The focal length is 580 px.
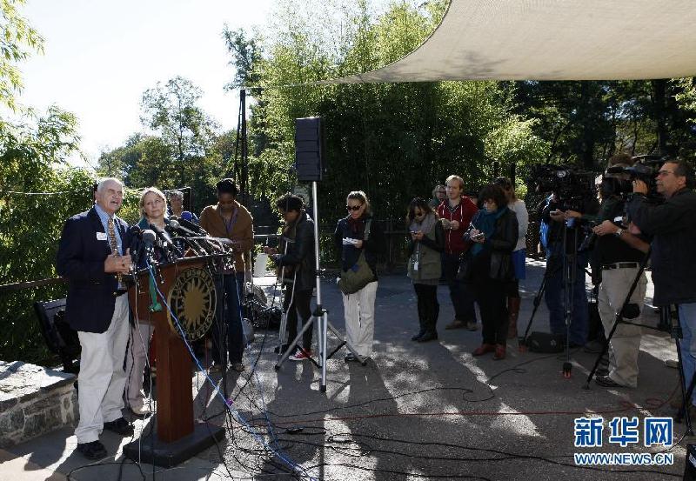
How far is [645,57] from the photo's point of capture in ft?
19.6

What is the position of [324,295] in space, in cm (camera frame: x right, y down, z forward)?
(-39, 89, 948)

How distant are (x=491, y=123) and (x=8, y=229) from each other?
33.3ft

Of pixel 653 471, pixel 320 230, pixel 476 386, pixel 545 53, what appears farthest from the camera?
pixel 320 230

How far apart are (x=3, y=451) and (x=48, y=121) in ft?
14.9

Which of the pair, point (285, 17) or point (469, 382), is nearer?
point (469, 382)

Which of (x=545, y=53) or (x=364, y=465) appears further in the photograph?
(x=545, y=53)

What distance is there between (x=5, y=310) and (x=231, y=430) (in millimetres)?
3194

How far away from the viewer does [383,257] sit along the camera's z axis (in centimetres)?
1246

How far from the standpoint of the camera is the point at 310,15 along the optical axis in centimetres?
1303

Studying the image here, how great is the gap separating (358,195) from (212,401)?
7.44 ft

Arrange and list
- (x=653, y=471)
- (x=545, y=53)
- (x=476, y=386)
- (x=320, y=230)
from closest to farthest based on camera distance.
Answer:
(x=653, y=471) < (x=476, y=386) < (x=545, y=53) < (x=320, y=230)

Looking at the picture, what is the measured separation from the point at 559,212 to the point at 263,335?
11.8ft

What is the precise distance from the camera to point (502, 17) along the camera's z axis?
15.5ft

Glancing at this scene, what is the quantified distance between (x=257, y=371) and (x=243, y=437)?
1519 millimetres

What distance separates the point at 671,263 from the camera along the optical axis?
387 centimetres

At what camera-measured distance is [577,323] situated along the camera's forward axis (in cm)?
574

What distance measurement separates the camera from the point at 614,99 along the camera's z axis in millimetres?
27469

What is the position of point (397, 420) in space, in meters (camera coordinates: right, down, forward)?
(0.34, 1.25, 4.06)

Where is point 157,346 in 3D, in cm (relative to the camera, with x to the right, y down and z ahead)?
(-115, 64, 353)

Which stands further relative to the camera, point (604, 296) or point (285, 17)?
point (285, 17)

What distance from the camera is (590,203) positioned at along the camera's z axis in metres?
5.34

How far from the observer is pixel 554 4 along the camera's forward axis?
442 centimetres
